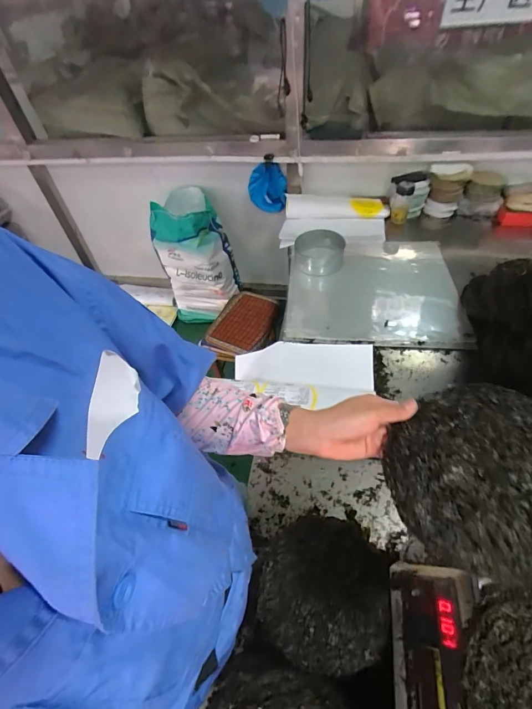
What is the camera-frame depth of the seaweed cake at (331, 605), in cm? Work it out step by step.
Edge pixels: (324, 516), (325, 675)
Actual size parallel to the image plane ≈ 25.0 cm
Size in pixels = √((325 - 324)² + (675 - 516)²) = 159 px
Focal length ≈ 330 px
Distance from the camera = focal length · actual size / size in pixels = 330 · 25.0 / 159 = 51.9 cm
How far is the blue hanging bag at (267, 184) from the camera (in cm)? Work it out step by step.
Edge pixels: (267, 161), (267, 213)
Actual size parallel to the image plane ≈ 26.5 cm
Size in pixels = 213 - 161 = 52 px
Distance from the camera = focal length · actual size / size in pixels = 330 · 26.5 / 52 = 168.2 cm
